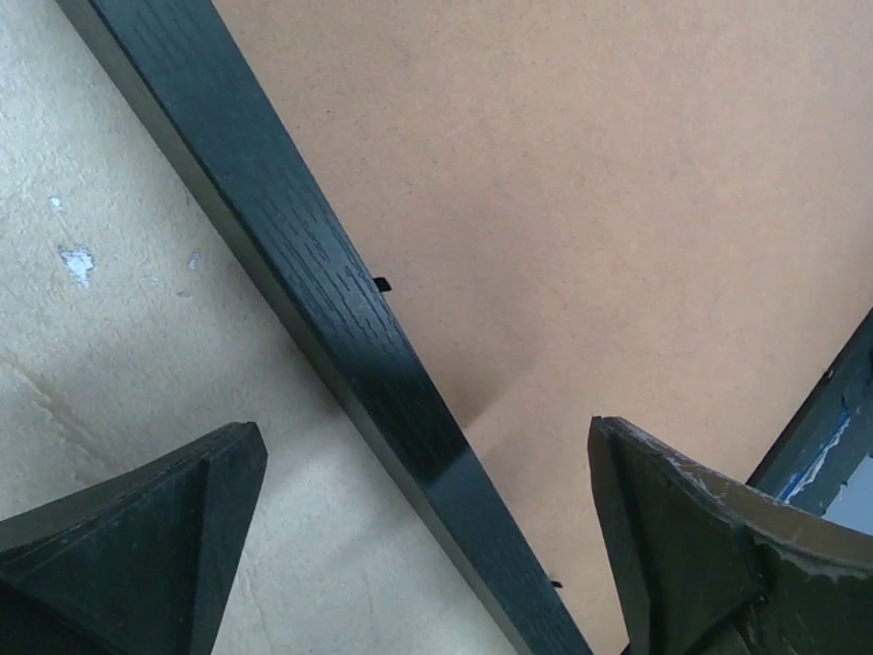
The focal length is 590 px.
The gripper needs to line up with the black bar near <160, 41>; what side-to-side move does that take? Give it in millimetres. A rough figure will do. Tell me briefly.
44 mm to the left to line up with the black bar near <160, 41>.

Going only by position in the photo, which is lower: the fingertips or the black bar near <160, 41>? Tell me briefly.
The fingertips are lower in the photo.

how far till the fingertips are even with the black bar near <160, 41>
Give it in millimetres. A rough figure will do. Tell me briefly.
Estimated 24 mm.

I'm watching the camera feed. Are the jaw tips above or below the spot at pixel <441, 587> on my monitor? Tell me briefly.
In the picture, the jaw tips are above the spot at pixel <441, 587>.

